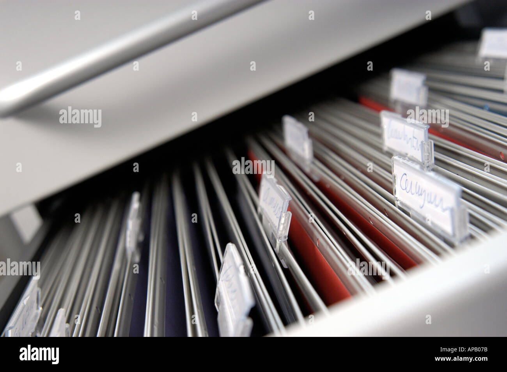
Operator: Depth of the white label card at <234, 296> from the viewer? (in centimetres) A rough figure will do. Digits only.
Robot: 27
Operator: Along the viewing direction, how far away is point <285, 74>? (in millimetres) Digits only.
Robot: 392
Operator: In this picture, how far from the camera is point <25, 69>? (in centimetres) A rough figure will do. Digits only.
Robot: 36
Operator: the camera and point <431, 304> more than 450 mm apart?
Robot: No.
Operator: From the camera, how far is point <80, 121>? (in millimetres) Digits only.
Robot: 374
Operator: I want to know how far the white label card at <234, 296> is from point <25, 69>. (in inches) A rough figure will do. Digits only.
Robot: 9
